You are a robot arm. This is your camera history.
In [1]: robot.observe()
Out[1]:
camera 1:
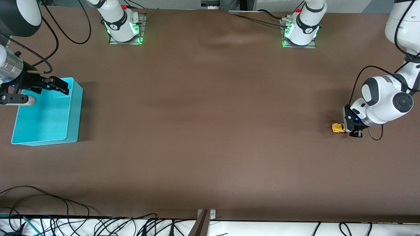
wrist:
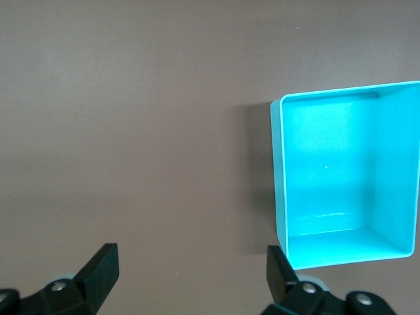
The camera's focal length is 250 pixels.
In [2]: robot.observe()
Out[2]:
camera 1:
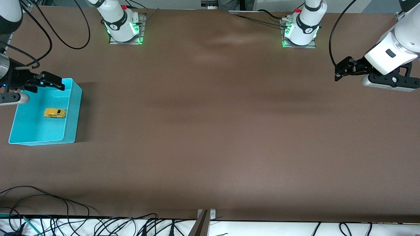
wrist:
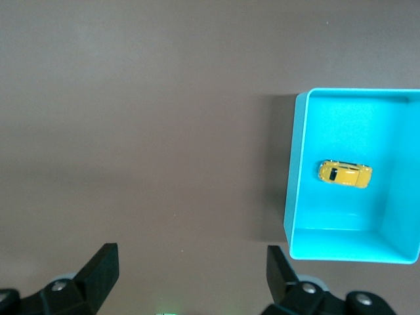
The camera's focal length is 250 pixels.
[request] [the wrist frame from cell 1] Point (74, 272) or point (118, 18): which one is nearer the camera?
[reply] point (118, 18)
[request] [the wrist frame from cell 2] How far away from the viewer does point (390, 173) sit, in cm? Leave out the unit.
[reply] 53
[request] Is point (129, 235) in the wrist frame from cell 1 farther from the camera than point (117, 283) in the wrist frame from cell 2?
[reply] no
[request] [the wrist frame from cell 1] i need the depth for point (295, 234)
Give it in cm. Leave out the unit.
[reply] 56
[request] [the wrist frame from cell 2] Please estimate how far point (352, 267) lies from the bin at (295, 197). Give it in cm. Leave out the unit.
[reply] 30
